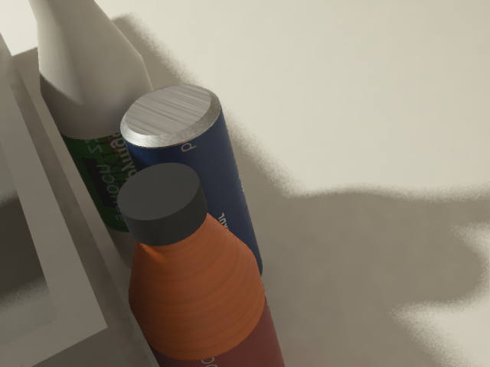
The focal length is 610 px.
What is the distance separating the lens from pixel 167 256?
0.22m

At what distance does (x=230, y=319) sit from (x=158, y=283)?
31 millimetres

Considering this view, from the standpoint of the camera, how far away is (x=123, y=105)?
13.16 inches

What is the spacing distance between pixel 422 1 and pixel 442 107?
185mm

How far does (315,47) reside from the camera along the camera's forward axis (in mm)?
598

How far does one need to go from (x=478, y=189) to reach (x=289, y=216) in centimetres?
12.9

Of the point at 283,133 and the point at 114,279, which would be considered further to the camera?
the point at 283,133

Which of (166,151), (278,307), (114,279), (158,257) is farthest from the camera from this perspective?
(114,279)

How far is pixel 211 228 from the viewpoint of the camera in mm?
229

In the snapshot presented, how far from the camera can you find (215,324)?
0.23 m

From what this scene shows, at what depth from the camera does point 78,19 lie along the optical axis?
0.31 meters

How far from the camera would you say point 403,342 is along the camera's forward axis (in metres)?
0.34

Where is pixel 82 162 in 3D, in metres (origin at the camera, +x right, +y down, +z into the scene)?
(-0.095, -0.012, 0.357)

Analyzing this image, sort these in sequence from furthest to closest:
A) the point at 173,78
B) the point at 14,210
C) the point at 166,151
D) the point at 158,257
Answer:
the point at 173,78 > the point at 14,210 > the point at 166,151 > the point at 158,257

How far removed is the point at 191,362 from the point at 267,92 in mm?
350

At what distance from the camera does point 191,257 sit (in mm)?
221

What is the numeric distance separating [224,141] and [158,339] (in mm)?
117

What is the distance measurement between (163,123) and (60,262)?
12.6 cm

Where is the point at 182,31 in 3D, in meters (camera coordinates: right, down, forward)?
(-0.069, -0.167, 0.677)

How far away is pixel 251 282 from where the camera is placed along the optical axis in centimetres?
24.0

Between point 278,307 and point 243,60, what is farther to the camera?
point 243,60

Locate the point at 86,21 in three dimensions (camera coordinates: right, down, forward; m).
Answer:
(-0.081, -0.083, 0.314)
